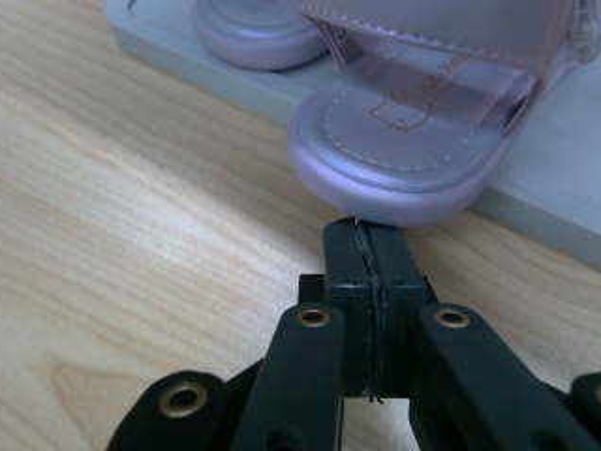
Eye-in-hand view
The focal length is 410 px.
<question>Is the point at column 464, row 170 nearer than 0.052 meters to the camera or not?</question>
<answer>no</answer>
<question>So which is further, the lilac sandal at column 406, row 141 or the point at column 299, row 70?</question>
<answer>the point at column 299, row 70</answer>
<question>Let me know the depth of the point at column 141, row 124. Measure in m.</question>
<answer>0.154 meters</answer>
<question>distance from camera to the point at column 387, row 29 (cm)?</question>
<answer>7.8 centimeters</answer>
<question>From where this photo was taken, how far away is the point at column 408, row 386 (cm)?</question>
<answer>7.5 centimeters</answer>
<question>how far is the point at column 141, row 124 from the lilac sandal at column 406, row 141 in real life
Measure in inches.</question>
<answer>4.2 inches</answer>
